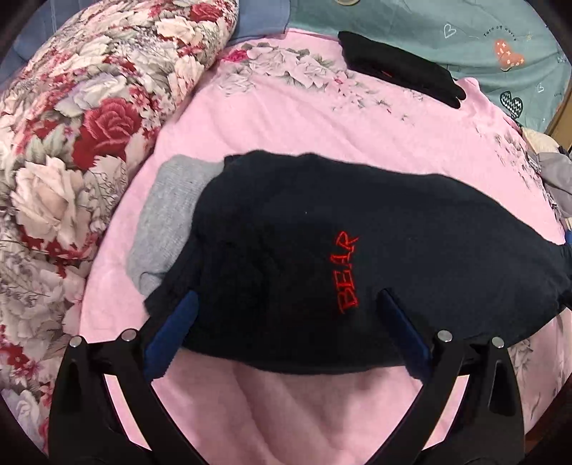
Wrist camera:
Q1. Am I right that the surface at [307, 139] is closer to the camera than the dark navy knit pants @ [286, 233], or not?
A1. no

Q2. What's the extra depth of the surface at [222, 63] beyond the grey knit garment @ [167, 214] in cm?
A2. 17.3cm

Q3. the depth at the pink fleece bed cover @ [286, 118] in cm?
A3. 22.8cm

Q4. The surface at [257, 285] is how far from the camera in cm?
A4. 11.6cm

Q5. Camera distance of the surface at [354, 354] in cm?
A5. 10.9cm

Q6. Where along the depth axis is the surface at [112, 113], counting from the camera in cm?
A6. 12.4cm

